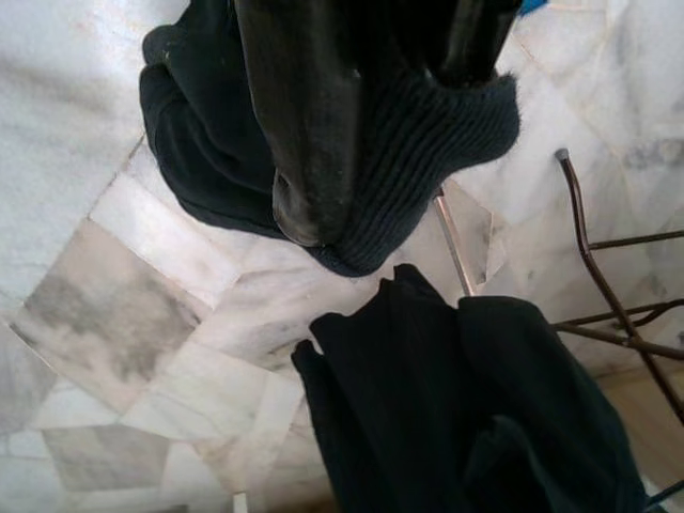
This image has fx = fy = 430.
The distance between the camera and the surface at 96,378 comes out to 96 centimeters.
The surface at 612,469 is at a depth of 41 centimeters.
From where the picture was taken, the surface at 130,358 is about 95 centimeters away.
